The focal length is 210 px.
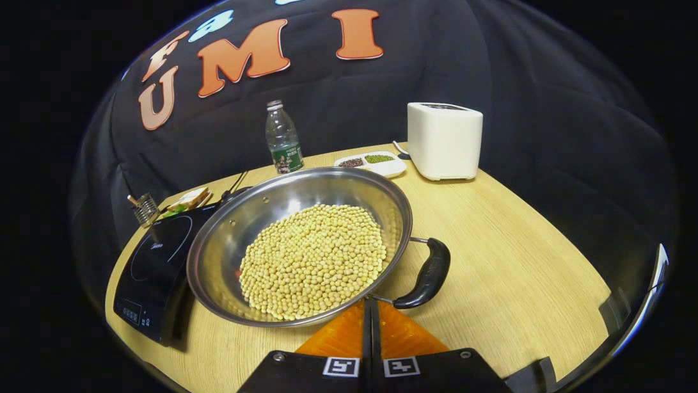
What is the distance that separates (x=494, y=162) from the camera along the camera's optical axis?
0.642 m

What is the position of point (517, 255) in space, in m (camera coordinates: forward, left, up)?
(0.178, -0.205, -0.076)

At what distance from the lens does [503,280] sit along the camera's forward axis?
155 millimetres

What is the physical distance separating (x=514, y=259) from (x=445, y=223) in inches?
4.51

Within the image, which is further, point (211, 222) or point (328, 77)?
point (328, 77)

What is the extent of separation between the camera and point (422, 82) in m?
0.594

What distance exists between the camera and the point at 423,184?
371 mm

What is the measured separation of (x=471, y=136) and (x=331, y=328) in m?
0.365

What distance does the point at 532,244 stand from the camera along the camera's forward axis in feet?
0.596

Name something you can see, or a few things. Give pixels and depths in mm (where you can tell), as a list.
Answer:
- steel pot [278,203]: 295 mm
- water bottle [283,139]
- black induction cooktop [150,267]
- white toaster [444,139]: 313 mm

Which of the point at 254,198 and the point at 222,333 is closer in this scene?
the point at 222,333

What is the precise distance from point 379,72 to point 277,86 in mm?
340

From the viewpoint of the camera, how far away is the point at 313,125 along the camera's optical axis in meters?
0.661

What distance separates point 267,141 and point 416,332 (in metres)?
0.389

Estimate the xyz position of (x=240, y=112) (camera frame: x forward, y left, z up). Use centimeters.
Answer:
(58.4, 37.7, 33.2)

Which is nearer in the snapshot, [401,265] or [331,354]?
[331,354]

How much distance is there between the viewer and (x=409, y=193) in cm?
34.8

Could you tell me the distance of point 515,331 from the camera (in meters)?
0.097
